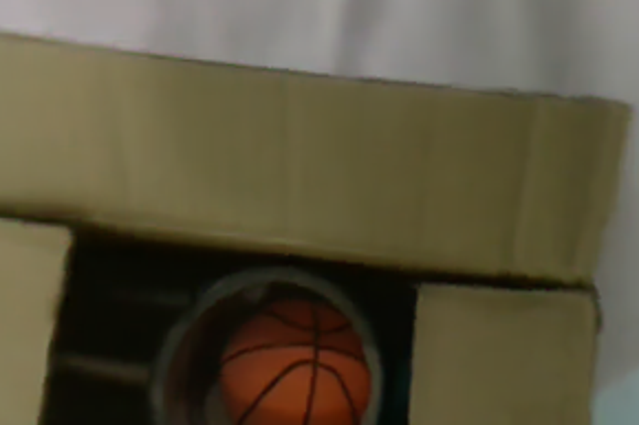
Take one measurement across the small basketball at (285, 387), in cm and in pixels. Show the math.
Real span ≈ 5.2 cm
Edges: (230, 411), (362, 355)
Span in pixels = √((362 - 230)² + (411 - 355)²) = 143 px
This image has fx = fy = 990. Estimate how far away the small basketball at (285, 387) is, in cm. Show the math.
Distance from the camera = focal length · real span / span in pixels = 990 · 5.2 / 143 = 36.0 cm
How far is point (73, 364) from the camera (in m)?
0.408
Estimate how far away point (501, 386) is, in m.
0.290
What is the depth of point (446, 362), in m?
0.295
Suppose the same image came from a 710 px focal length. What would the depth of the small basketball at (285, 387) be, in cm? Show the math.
Distance from the camera = focal length · real span / span in pixels = 710 · 5.2 / 143 = 25.8 cm
